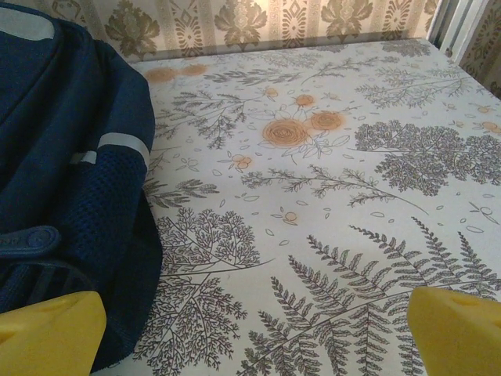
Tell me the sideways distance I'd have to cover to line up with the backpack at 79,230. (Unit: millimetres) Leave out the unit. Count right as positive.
-78

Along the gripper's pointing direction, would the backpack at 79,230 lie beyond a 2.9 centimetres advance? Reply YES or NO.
YES

